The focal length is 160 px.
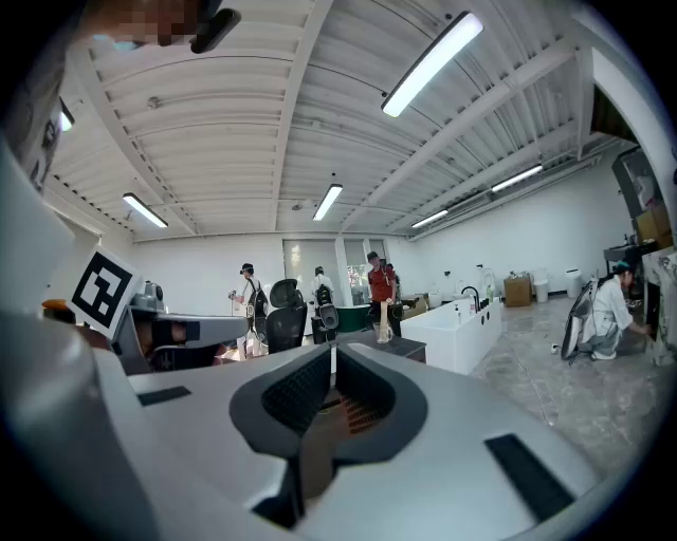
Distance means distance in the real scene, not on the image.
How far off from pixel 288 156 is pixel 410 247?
5.038m

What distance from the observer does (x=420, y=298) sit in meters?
3.133

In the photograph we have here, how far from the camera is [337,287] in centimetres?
449.0

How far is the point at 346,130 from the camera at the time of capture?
1590mm

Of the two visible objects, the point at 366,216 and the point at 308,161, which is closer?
the point at 308,161

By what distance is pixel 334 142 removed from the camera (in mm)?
1755

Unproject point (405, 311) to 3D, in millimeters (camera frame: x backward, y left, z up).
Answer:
(-2903, -1324, -852)

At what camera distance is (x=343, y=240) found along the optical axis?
4.755 meters

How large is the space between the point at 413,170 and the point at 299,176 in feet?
5.920

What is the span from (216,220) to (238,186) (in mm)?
1360

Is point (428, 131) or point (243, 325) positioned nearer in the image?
point (243, 325)

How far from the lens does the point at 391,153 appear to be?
202.8 centimetres

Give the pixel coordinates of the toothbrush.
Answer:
(382, 313)

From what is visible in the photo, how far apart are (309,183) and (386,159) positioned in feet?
4.342

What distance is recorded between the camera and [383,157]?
2.124 m

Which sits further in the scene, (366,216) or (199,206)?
(366,216)

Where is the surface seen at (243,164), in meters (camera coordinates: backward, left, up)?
(-1.811, 1.297, 1.434)

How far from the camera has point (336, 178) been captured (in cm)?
250.4
